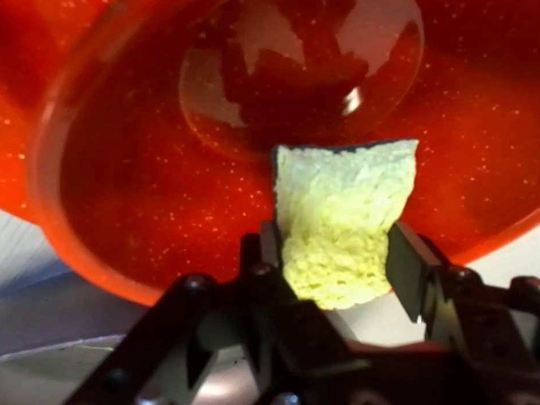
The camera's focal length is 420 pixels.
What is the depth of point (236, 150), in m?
0.188
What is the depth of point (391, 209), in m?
0.159
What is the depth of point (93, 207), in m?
0.144
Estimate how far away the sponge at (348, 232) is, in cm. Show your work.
Real size: about 6.3 cm
Edges: (344, 148), (352, 306)
Apparent size = sqrt((352 - 344)^2 + (306 - 148)^2) = 158 px
Distance from the camera = focal length * real size / apparent size = 420 * 6.3 / 158 = 16.7 cm
